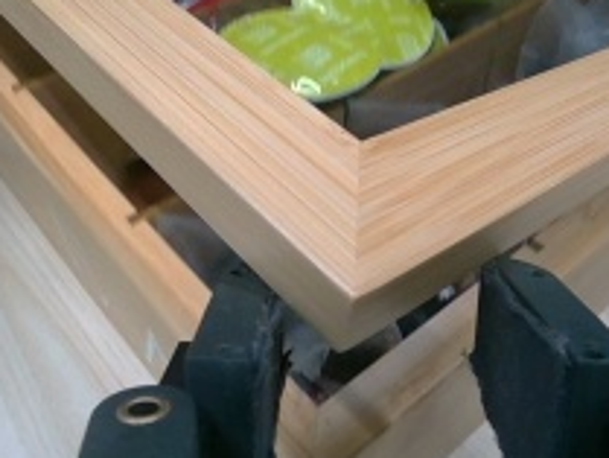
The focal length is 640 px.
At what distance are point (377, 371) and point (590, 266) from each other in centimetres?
7.6

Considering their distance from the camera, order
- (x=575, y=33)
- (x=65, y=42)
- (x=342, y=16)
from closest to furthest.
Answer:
(x=65, y=42) < (x=575, y=33) < (x=342, y=16)

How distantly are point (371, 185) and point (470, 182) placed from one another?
1.6cm

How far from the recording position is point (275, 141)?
9.8cm

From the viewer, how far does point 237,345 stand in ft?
0.241

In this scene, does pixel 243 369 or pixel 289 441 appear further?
pixel 289 441

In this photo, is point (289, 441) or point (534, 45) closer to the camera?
point (289, 441)

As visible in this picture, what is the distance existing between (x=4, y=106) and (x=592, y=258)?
0.170 m

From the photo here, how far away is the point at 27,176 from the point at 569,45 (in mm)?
178

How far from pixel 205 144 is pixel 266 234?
0.72 inches

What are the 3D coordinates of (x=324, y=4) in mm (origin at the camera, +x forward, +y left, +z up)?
(226, -7, 79)

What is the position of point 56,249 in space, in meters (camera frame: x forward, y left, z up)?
(0.245, 0.094, -0.008)

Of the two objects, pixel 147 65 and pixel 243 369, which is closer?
pixel 243 369

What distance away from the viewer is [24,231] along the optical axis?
0.255 m

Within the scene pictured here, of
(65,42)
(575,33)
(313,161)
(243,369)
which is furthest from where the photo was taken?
(575,33)

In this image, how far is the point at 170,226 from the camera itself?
15.9 centimetres

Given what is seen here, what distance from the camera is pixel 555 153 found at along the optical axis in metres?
0.108

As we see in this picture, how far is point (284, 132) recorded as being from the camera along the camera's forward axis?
100 millimetres

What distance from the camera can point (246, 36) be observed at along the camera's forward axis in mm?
200

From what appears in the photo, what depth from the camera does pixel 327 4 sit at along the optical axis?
0.227m

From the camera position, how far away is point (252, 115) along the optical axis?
0.339 ft

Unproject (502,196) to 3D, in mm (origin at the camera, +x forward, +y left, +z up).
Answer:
(95, -30, 5)
